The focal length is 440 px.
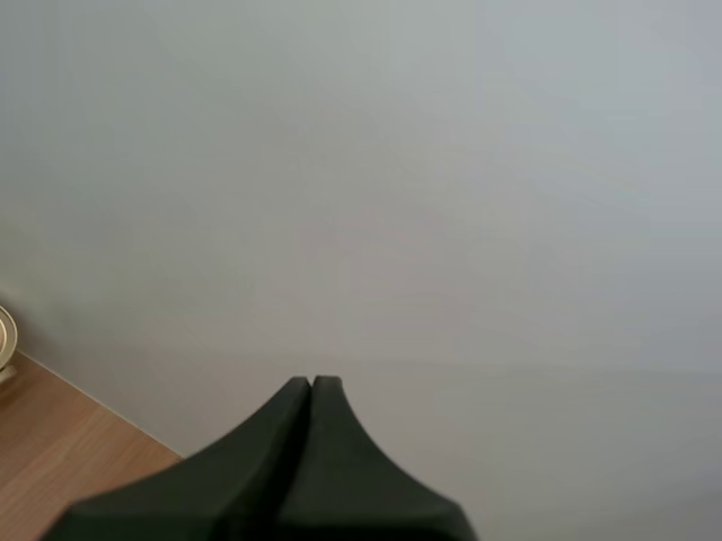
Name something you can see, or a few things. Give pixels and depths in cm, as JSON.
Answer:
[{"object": "gold-coloured pot", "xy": [6, 336], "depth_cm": 53.4}, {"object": "plain pale wall", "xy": [452, 170], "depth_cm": 33.9}, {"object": "light wooden table", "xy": [56, 458], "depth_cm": 53.5}]

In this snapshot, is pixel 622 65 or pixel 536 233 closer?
pixel 622 65

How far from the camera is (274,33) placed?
1.090ft

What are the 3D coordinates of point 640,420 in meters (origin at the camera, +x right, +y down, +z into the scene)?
(0.253, 0.134, 0.396)

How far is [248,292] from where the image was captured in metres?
0.447

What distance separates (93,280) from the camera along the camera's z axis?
50.2cm

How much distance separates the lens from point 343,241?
0.392 meters

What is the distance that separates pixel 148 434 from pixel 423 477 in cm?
38.7

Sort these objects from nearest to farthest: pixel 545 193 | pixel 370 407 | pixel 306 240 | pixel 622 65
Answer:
pixel 622 65 → pixel 545 193 → pixel 306 240 → pixel 370 407

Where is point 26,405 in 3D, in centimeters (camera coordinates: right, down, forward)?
(-43.8, 16.9, 56.2)

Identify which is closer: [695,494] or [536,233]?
[536,233]

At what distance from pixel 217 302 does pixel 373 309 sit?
173 mm

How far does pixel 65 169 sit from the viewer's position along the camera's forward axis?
0.441 meters

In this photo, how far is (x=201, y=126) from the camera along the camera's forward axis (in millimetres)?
381

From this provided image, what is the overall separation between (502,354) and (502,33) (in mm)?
262

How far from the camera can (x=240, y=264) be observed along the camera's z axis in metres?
0.434

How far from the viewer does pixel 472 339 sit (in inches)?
15.83

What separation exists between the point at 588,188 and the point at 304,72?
0.761 ft
